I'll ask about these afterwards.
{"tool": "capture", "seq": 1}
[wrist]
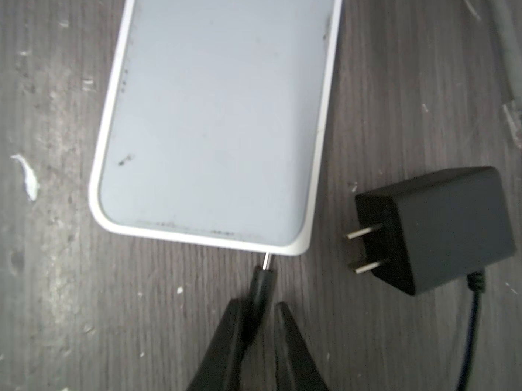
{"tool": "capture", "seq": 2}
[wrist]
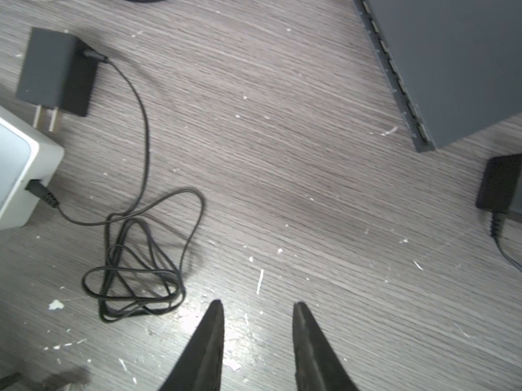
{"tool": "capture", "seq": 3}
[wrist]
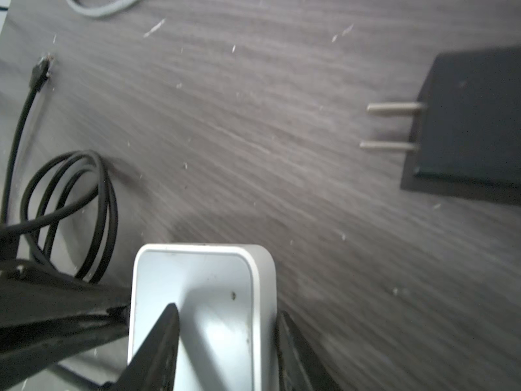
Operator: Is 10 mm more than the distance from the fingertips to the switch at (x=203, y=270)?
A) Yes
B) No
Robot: B)
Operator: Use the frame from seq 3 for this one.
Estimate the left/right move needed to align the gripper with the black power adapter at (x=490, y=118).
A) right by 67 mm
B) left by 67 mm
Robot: A)
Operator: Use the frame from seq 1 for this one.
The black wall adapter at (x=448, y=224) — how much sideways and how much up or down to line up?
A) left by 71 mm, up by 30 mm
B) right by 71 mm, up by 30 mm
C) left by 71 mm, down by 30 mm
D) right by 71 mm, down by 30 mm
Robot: B)
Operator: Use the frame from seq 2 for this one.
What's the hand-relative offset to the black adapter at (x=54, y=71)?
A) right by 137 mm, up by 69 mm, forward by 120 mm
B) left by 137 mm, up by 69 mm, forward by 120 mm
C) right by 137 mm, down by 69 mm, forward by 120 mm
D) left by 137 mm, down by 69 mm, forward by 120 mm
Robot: B)
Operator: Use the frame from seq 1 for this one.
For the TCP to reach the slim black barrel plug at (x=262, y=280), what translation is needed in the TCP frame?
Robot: right by 3 mm, up by 6 mm, forward by 9 mm
